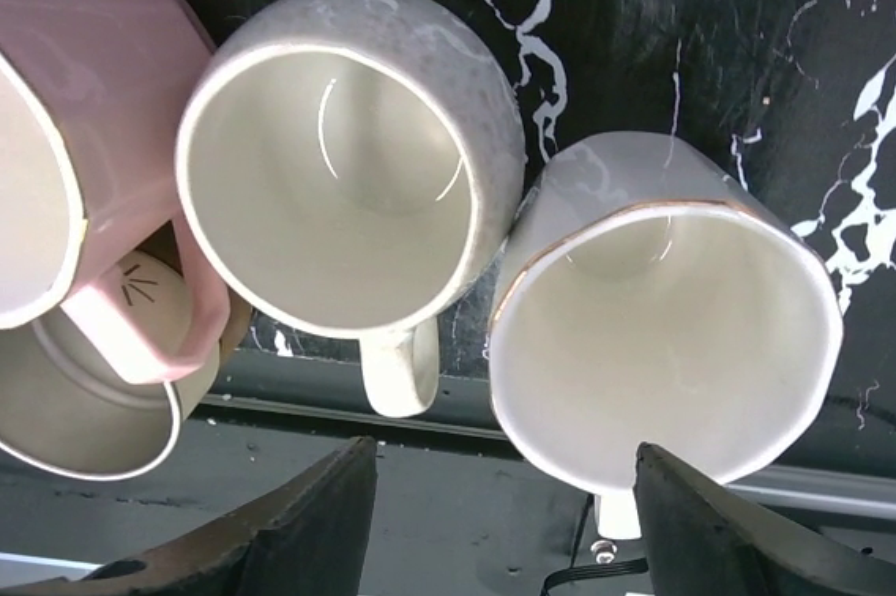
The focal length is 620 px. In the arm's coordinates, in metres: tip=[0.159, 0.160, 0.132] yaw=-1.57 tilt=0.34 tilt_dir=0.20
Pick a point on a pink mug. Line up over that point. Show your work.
Pink mug: at (100, 68)
Spot straight below the gripper: (503, 434)
Offset right in the picture: about -0.095 m
Offset up in the picture: about 0.082 m
Picture right, in the arm's axes = (cos(yaw), sin(yaw)) = (cos(-1.57), sin(-1.57)) = (0.001, -1.000)
Picture up, in the arm's axes = (-sin(yaw), cos(yaw)) = (1.000, 0.001)
Move = offset right * picture right + offset up * picture up = -0.095 * (0.001, -1.000) + 0.082 * (1.000, 0.001) = (0.082, 0.095) m
Goal = tip + move = (0.159, 0.160) + (0.082, 0.095) = (0.241, 0.255) m
Length of the move = sqrt(0.082^2 + 0.095^2) = 0.125 m
Lined up already (within 0.02 m)? 0.125 >= 0.02, so no
